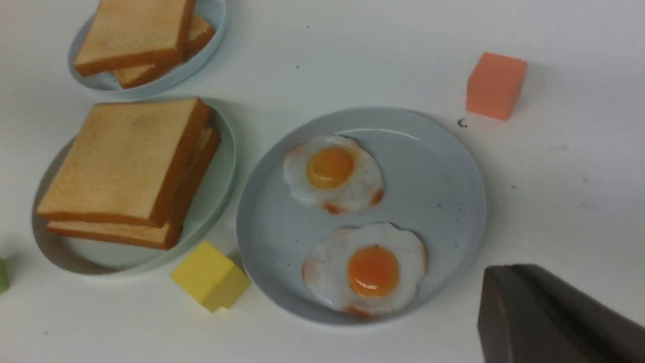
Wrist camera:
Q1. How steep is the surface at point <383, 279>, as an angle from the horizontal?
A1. 10°.

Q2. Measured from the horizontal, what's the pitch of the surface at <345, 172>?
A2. 11°.

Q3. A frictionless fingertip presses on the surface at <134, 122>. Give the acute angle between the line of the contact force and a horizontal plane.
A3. 84°.

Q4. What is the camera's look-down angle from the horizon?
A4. 55°.

